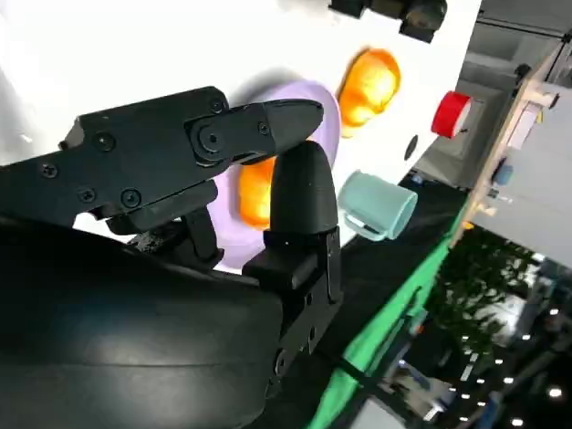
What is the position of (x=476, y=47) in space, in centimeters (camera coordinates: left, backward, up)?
(-115.0, -214.4, 100.7)

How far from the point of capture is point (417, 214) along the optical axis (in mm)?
1103

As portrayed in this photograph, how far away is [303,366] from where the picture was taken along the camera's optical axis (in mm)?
850

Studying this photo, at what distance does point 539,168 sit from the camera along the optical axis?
6.876 ft

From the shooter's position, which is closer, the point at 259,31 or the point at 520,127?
the point at 259,31

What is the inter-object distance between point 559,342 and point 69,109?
503.2 cm

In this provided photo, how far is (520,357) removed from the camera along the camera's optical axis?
396.1 centimetres

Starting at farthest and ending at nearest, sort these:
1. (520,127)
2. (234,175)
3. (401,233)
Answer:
(520,127) > (401,233) > (234,175)

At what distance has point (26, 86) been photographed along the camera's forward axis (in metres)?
0.168

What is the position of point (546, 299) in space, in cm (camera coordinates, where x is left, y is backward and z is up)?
(-292.5, -394.0, -95.8)

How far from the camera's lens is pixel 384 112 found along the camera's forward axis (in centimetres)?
53.9

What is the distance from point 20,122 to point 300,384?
0.803 metres

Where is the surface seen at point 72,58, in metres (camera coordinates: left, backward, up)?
(0.106, -0.177, 0.078)

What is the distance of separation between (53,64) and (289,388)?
81.3cm

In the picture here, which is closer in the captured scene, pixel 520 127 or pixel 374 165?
pixel 374 165

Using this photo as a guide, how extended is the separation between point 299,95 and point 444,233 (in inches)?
36.59

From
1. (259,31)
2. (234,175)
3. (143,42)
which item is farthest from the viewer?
(234,175)

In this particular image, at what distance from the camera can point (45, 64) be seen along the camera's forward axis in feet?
0.557

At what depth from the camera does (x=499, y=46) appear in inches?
81.54

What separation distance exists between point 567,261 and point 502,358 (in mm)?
2172

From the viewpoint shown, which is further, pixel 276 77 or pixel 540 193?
pixel 540 193

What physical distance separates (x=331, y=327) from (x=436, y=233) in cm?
45.4

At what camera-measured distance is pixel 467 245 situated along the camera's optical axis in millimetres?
4138
